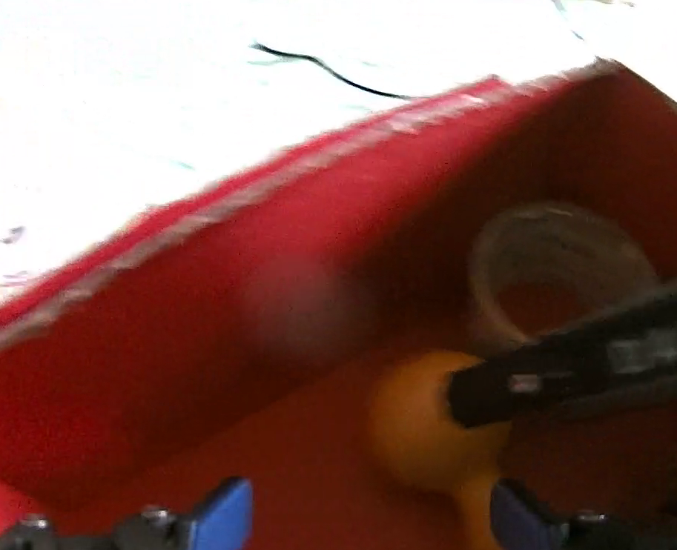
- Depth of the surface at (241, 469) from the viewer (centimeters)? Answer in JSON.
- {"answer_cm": 24.1}
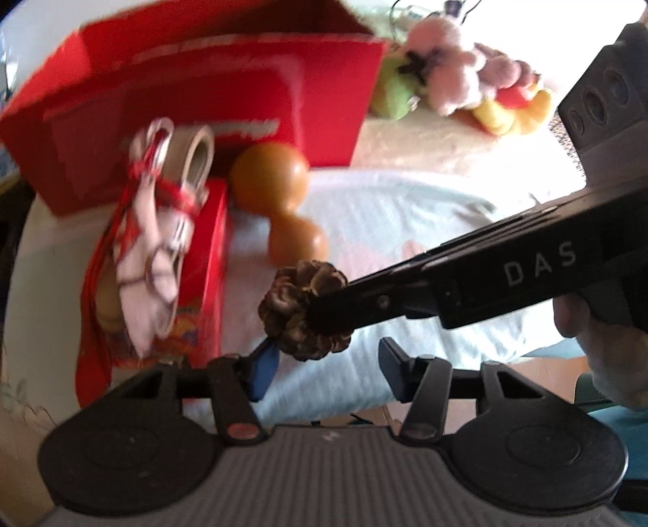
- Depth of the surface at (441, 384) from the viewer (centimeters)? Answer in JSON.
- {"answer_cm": 8.2}
